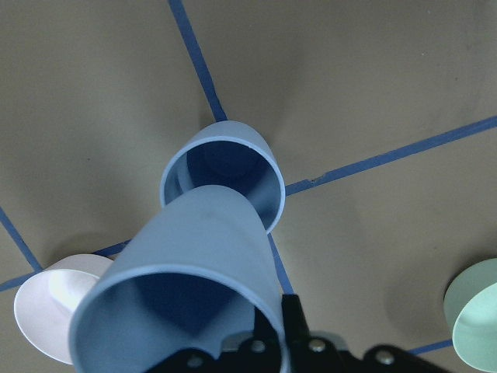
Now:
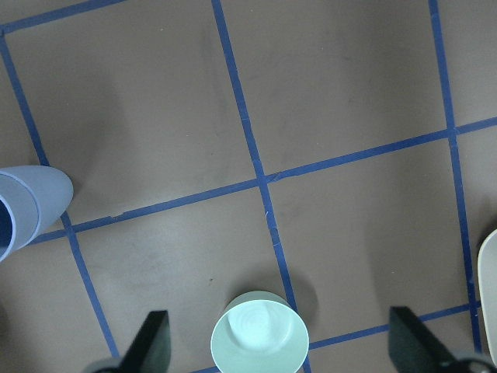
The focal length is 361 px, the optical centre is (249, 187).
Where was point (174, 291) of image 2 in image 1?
[386, 264]
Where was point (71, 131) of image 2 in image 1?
[255, 68]
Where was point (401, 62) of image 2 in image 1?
out of view
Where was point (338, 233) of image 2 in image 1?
out of view
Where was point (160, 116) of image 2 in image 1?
[384, 30]
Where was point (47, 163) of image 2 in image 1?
[225, 116]
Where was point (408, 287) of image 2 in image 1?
out of view
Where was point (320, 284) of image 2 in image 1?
out of view
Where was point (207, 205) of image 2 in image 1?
[441, 153]
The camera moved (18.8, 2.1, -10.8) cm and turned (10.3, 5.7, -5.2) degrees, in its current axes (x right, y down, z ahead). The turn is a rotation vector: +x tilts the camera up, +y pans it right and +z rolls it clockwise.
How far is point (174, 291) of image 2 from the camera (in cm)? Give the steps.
Same point in image 1: (386, 264)
Lens distortion: small
Without the rotation = (386, 264) rotated by (-10.3, -5.7, 5.2) degrees = (342, 343)
Shift in x = 342 − 174 = 168 px
Pixels from centre = 342 − 249 = 93 px
Depth = (focal length × move right − pixels from centre × move ahead) / shift = (361 × 18.8 − 93 × (-10.8)) / 168 = (6786.8 − (-1004.4)) / 168 = 7791.2 / 168 = 46.4 cm
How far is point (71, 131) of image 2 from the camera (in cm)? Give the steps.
Same point in image 1: (255, 68)
Lens distortion: small
Without the rotation = (255, 68) rotated by (-10.3, -5.7, 5.2) degrees = (227, 136)
Shift in x = 227 − 71 = 156 px
Pixels from centre = 227 − 249 = -22 px
Depth = (focal length × move right − pixels from centre × move ahead) / shift = (361 × 18.8 − (-22) × (-10.8)) / 156 = (6786.8 − 237.6) / 156 = 6549.2 / 156 = 42.0 cm
